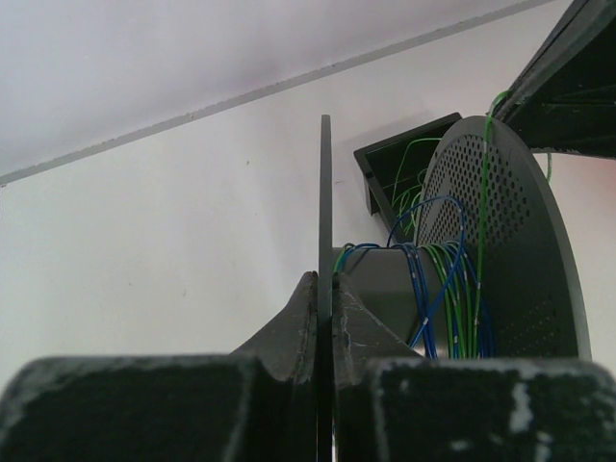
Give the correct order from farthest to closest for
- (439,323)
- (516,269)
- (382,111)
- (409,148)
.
1. (382,111)
2. (409,148)
3. (439,323)
4. (516,269)

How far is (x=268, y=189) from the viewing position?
52.7 centimetres

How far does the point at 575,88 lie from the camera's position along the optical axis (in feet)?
0.435

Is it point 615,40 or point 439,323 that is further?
point 439,323

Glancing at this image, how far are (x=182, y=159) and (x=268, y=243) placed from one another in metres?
0.185

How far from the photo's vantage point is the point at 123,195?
1.847 feet

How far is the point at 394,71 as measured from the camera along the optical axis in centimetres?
57.7

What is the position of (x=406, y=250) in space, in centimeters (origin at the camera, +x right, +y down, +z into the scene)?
(4.5, 0.9, 18.6)

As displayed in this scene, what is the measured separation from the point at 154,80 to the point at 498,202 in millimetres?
537

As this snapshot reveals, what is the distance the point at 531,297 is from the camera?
0.124 m

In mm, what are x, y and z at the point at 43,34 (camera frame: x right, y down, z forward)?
(-296, -221, 478)

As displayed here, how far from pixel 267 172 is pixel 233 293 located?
0.163 m

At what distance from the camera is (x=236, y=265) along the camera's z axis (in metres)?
0.488

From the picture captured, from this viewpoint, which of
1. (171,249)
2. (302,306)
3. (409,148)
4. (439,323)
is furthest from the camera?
(171,249)

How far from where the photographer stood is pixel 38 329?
1.632 ft

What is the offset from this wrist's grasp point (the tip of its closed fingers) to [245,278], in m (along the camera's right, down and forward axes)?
(-0.077, 0.036, 0.329)

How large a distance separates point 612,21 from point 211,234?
1.495ft

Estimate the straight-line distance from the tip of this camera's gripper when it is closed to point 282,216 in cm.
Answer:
36.0

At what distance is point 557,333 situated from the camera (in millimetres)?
111

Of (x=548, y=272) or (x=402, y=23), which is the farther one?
(x=402, y=23)

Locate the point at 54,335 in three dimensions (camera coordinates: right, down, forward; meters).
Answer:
(-0.292, 0.121, 0.490)

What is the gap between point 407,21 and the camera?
58.5cm

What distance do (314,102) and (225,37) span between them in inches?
5.53

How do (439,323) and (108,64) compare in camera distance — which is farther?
(108,64)

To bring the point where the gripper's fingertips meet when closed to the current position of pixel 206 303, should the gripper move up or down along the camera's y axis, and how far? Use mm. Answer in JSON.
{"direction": "down", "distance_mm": 64}

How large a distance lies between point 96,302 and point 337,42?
465 mm

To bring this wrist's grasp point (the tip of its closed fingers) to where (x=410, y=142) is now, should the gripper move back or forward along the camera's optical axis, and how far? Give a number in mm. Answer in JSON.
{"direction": "forward", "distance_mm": 280}
